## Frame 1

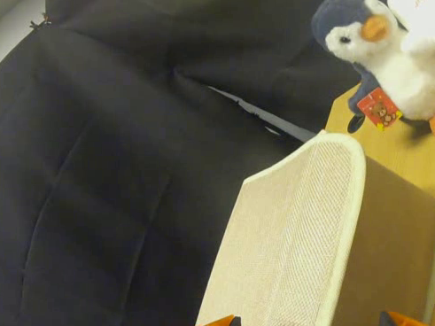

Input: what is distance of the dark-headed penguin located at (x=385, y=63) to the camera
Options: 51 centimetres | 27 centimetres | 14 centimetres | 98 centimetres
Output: 27 centimetres
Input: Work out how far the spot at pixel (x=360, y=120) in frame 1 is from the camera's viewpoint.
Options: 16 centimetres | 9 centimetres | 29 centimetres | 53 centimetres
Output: 53 centimetres
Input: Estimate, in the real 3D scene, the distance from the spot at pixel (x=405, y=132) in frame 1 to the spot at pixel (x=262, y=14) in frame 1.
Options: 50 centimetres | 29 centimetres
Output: 50 centimetres
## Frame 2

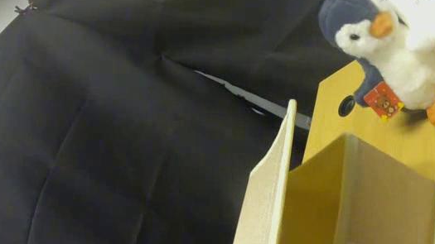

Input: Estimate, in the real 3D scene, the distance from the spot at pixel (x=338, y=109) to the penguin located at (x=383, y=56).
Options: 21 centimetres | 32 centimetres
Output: 32 centimetres
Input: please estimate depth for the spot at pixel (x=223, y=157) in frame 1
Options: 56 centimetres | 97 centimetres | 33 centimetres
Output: 97 centimetres
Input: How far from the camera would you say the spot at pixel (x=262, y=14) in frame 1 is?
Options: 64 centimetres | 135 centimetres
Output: 64 centimetres
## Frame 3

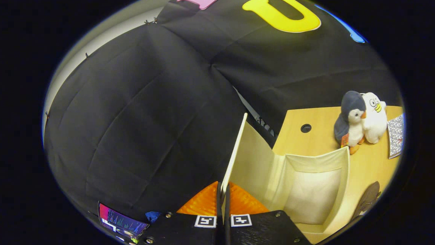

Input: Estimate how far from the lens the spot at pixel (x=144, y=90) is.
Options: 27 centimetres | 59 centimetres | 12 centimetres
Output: 59 centimetres
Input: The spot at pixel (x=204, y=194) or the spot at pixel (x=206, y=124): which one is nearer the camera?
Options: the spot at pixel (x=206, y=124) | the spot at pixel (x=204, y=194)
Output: the spot at pixel (x=204, y=194)
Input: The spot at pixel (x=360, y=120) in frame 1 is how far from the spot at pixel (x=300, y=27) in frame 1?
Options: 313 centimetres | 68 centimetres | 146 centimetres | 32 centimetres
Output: 32 centimetres
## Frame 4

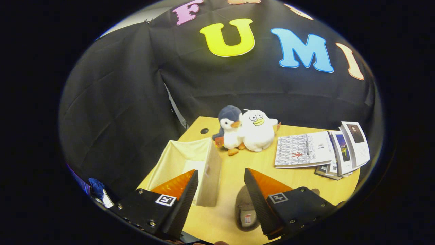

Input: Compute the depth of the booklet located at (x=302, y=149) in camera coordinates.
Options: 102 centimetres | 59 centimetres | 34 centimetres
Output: 34 centimetres
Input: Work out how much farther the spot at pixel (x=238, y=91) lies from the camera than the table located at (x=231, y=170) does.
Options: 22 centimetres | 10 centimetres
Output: 22 centimetres
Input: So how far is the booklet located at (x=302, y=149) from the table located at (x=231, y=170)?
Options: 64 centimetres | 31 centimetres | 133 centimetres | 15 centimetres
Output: 31 centimetres
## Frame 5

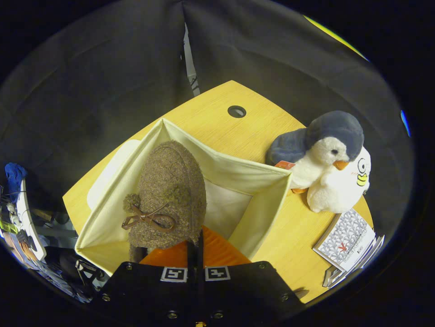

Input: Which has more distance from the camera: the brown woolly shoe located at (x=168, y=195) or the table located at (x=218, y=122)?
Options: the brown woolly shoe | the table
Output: the table
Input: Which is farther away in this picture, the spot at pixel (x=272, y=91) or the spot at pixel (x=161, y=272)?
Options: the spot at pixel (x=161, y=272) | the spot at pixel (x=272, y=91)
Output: the spot at pixel (x=272, y=91)
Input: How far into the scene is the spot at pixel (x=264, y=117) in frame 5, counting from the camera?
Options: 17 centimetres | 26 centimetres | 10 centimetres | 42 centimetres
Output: 42 centimetres
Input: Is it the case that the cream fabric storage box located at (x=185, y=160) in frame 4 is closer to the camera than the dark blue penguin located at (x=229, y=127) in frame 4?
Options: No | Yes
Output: No
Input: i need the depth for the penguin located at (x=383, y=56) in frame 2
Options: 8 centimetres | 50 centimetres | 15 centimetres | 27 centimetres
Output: 27 centimetres
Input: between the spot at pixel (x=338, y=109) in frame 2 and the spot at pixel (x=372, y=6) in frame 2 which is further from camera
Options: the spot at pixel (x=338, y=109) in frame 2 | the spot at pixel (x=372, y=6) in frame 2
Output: the spot at pixel (x=338, y=109) in frame 2
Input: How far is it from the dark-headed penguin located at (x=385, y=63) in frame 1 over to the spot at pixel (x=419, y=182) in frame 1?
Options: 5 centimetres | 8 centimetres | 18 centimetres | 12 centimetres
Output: 18 centimetres
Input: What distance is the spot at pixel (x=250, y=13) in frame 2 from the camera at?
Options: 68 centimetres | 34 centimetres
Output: 68 centimetres
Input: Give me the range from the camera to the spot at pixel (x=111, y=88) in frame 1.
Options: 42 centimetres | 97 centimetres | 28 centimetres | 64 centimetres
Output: 97 centimetres
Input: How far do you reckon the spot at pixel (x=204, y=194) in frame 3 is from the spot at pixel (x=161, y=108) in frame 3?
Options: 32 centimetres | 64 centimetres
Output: 64 centimetres
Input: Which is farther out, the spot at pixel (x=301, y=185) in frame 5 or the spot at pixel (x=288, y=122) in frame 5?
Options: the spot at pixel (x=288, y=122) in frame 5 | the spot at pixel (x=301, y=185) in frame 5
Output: the spot at pixel (x=288, y=122) in frame 5
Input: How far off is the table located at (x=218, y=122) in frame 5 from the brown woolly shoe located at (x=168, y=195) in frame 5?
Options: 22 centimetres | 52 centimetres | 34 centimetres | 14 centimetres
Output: 34 centimetres
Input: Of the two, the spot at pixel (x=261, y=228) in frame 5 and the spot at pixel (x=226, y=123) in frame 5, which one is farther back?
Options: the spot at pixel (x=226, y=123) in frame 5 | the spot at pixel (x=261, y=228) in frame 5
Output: the spot at pixel (x=226, y=123) in frame 5
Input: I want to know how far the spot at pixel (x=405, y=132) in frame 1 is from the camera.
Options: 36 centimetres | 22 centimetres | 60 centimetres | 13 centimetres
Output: 36 centimetres
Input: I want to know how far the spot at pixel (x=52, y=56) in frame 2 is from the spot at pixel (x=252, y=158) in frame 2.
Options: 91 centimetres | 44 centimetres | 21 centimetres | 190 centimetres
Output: 91 centimetres
